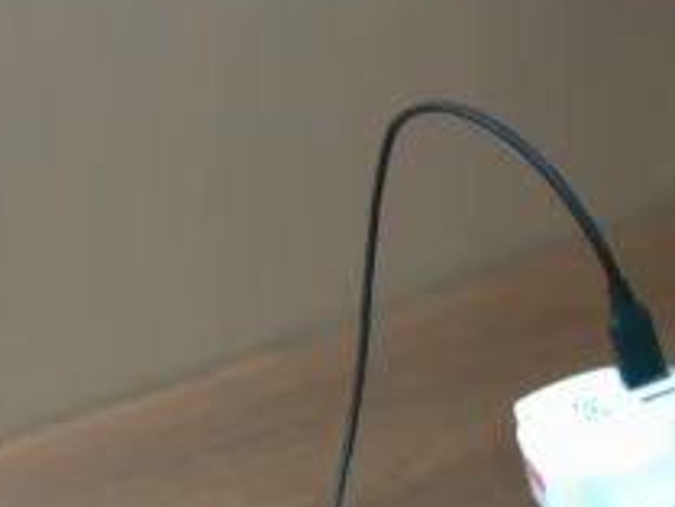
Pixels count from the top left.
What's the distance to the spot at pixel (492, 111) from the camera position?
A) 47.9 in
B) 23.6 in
B)
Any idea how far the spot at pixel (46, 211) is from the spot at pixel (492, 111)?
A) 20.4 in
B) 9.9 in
B)
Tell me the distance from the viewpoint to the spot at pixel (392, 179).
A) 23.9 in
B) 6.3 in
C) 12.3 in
A)
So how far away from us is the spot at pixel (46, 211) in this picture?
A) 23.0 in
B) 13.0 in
A)
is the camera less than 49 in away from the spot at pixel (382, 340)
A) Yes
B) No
A)
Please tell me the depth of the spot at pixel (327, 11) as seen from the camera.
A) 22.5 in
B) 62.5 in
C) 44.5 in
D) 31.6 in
A)
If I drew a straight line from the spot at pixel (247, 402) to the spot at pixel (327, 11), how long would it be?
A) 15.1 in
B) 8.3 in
B)
